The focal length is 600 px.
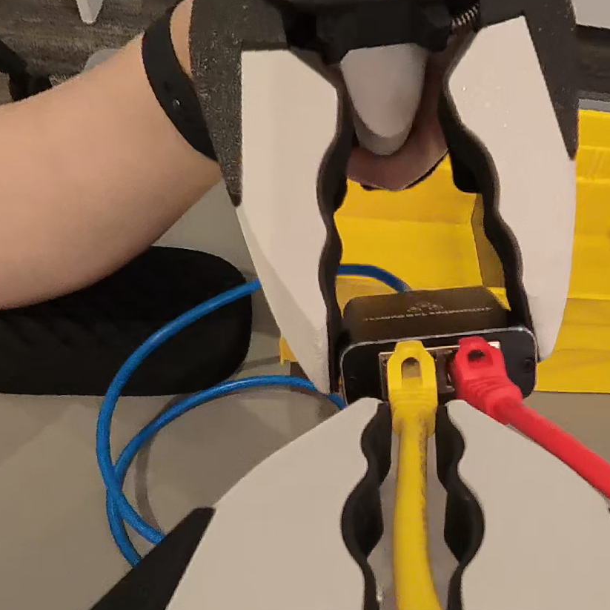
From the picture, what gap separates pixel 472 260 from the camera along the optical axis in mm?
500

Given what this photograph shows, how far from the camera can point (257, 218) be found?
175 millimetres

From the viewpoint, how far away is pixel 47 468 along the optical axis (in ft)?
1.19

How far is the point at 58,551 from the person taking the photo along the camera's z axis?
325 millimetres

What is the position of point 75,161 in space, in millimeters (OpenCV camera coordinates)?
(-109, -62, 358)

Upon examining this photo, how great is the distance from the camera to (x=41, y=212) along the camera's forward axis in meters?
0.38

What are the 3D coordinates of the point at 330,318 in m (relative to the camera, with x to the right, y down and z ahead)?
(0.009, 0.006, 0.168)

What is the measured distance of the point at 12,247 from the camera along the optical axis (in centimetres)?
39.4

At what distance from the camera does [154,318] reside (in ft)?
1.40

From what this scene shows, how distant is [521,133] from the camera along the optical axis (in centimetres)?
17.1

